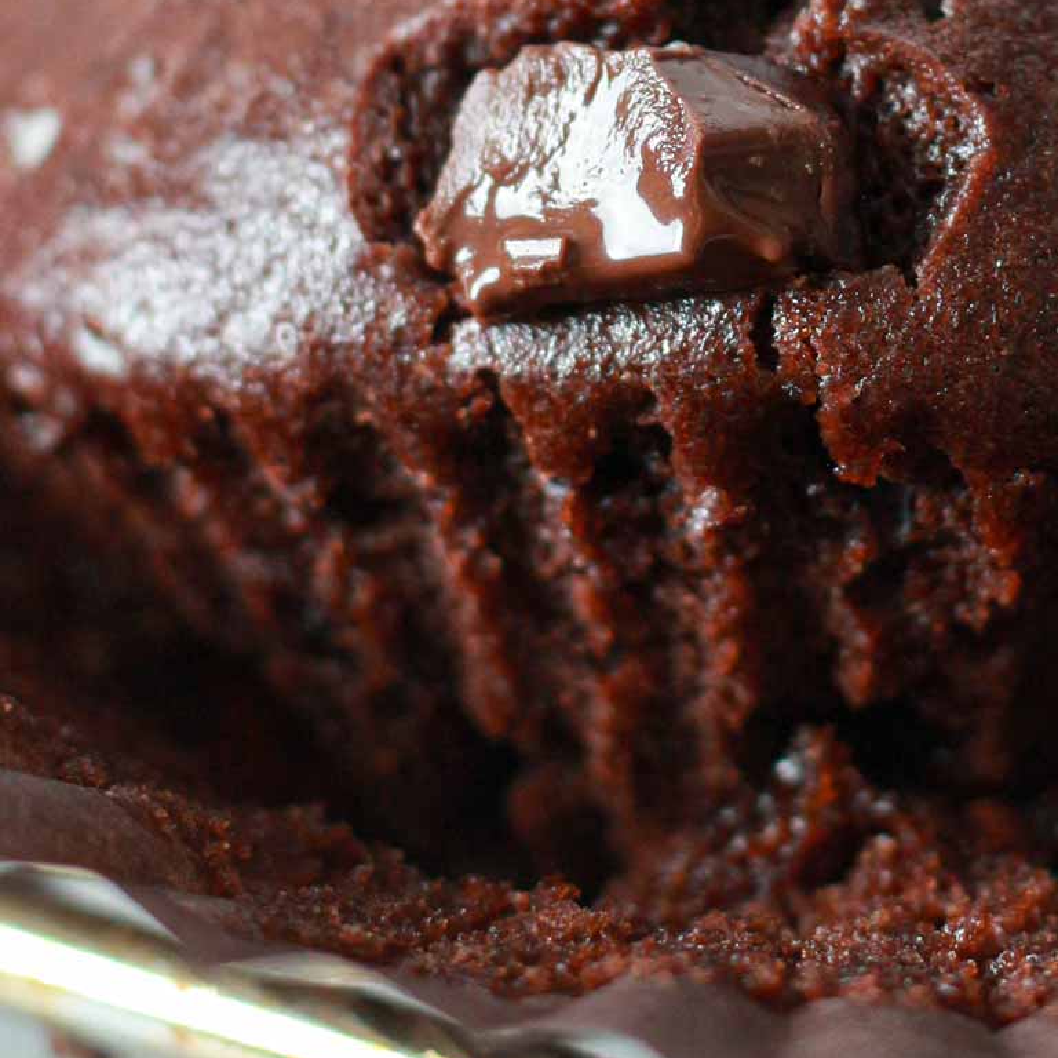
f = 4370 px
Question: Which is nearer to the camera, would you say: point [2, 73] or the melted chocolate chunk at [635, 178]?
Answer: The melted chocolate chunk at [635, 178].

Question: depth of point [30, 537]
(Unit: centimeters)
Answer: About 19.5 centimeters.

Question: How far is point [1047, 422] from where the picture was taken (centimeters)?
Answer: About 17.6 centimeters.

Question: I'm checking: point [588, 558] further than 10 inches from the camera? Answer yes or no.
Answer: No.

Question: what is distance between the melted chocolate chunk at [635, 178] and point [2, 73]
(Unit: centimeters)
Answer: About 4.1 centimeters.

